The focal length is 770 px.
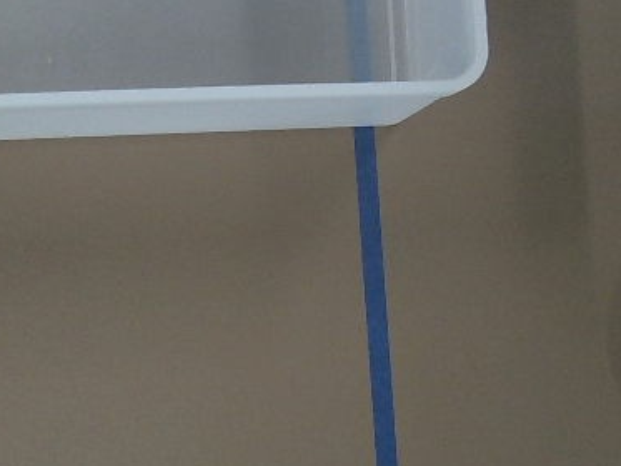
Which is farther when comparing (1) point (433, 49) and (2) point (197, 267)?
(2) point (197, 267)

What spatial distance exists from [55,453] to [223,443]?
0.075 meters

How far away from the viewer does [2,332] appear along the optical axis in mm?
350

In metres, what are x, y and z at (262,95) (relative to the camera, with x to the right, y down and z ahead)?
(-0.017, -0.048, 0.272)

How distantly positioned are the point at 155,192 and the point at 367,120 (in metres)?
0.102

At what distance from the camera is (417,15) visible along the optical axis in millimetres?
346

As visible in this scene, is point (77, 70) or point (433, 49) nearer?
point (433, 49)

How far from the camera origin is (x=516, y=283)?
364mm

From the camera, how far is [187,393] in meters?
0.352

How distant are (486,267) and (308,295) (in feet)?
0.280

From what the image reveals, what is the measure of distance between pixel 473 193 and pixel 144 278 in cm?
15.8

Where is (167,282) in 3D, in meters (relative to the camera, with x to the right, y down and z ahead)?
(-0.065, 0.023, 0.355)

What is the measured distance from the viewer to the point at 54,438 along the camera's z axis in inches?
13.70

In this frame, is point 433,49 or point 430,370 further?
point 430,370

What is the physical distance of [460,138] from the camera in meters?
0.367

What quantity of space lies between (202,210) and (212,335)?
58 mm

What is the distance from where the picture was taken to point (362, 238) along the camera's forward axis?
361 millimetres

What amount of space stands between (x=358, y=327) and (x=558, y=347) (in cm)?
9.6

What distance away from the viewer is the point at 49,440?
34.8 centimetres

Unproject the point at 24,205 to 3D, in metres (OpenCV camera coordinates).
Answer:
(-0.129, -0.012, 0.354)

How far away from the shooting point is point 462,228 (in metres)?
0.364
